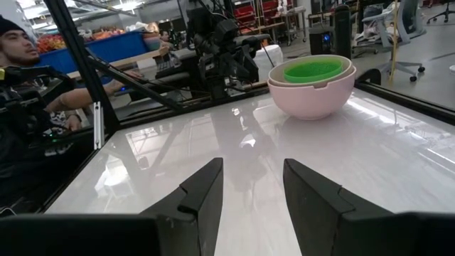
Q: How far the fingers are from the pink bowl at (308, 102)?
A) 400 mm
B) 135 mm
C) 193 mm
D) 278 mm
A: A
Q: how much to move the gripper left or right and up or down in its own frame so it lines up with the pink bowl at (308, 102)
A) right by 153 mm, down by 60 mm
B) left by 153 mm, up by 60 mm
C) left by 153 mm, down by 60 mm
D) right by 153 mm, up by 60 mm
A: A
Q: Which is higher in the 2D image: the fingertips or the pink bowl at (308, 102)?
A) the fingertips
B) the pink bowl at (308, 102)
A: B
